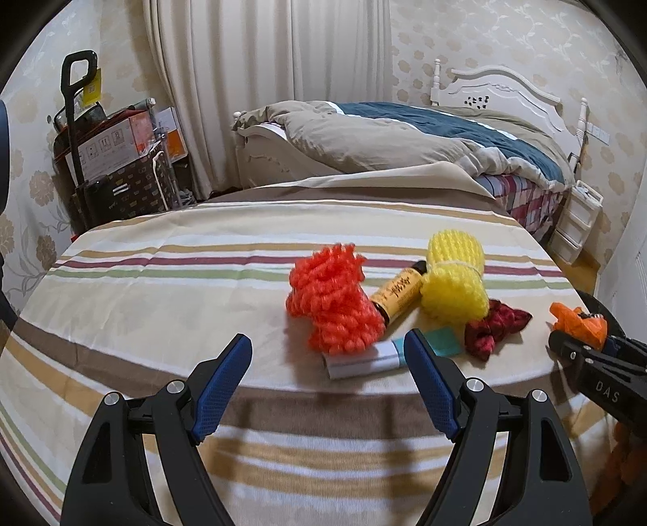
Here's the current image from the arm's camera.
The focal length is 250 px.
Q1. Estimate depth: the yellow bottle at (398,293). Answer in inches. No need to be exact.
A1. 6 in.

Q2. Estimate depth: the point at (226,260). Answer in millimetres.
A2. 227 mm.

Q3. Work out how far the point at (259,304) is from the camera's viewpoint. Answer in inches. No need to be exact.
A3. 7 in.

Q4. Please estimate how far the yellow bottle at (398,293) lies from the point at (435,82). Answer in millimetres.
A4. 2746 mm.

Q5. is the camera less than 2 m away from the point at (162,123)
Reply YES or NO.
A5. YES.

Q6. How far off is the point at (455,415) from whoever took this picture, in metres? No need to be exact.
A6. 0.06 m.

